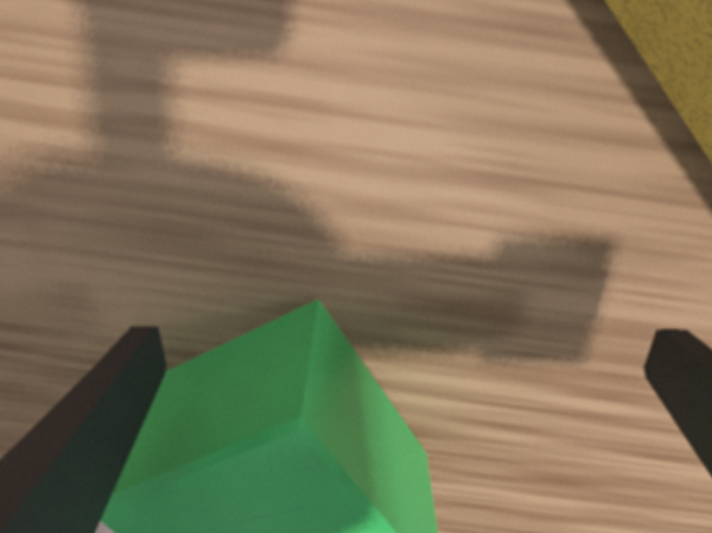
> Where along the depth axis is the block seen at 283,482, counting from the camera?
91 mm
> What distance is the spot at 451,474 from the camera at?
149 mm
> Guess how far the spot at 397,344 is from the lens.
125 mm
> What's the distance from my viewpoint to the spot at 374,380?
128 mm
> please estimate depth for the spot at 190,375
119 mm
